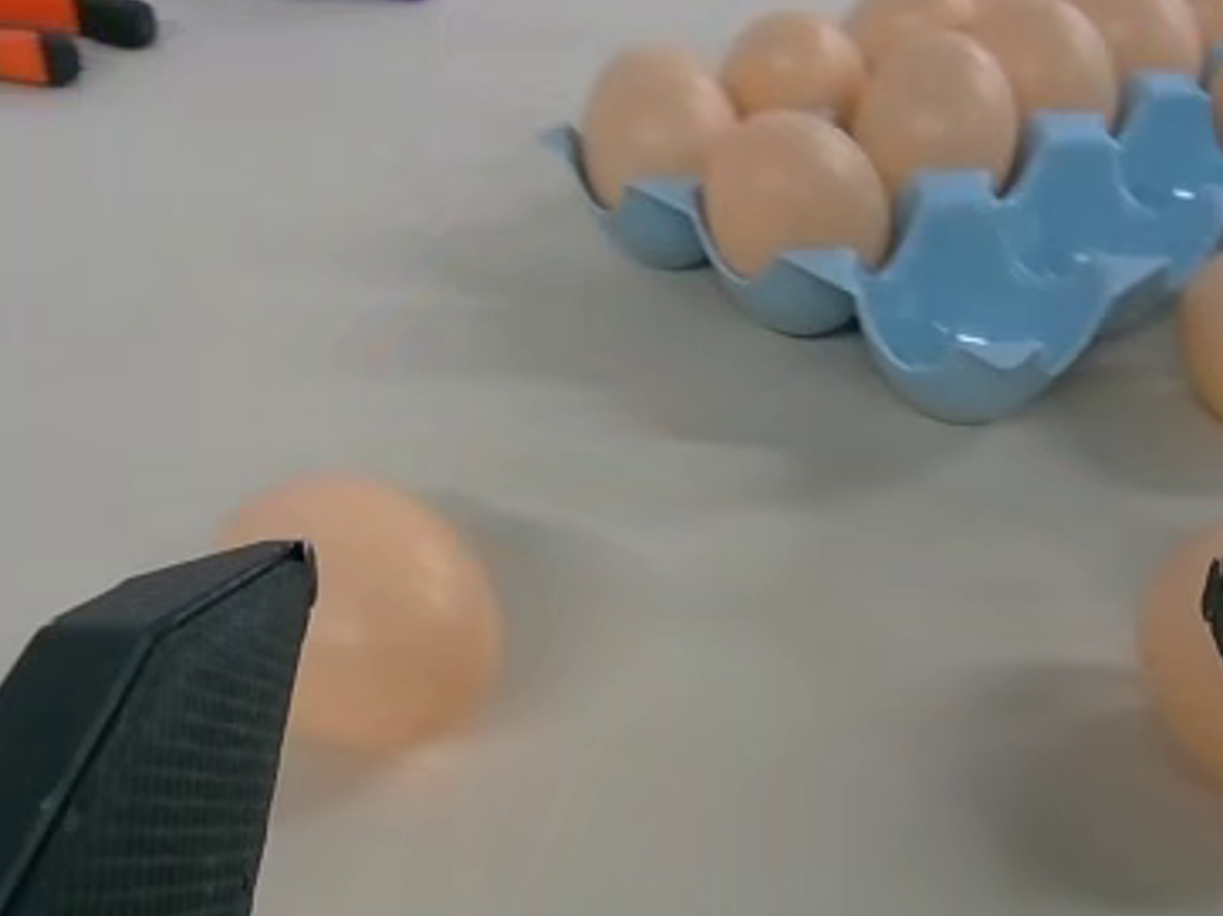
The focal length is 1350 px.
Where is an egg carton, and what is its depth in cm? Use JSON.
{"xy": [998, 285], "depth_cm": 28.1}
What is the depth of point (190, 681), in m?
0.08
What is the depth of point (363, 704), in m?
0.19
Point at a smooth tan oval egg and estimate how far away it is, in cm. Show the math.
Position in the image: (788, 184)
Edges: (703, 198), (884, 183)
Apparent span = sqrt((884 - 703)^2 + (198 - 183)^2) = 182 px
Physical span: about 3.8 cm
Distance = focal length * physical span / apparent span = 1350 * 3.8 / 182 = 28.2 cm
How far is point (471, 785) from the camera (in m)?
0.19
